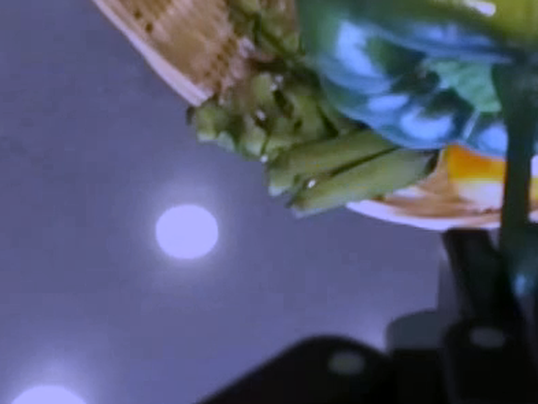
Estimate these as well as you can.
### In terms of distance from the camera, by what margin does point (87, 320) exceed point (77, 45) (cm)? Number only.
6

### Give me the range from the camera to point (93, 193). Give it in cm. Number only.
38

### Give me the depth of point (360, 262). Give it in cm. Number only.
40

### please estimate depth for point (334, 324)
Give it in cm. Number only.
42

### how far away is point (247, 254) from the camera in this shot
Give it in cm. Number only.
40

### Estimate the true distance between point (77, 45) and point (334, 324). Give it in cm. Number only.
16

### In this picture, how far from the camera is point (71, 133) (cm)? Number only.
37

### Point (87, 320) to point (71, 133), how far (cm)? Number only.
9

